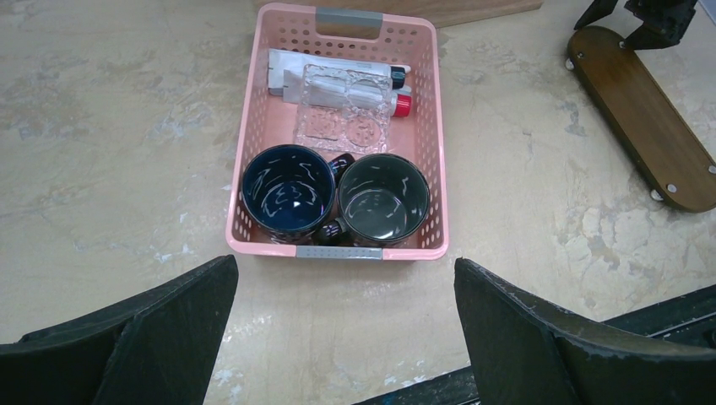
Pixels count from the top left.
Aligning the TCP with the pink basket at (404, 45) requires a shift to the right.
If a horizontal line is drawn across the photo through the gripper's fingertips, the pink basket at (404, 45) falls above it.
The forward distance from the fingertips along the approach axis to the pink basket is 382 mm.
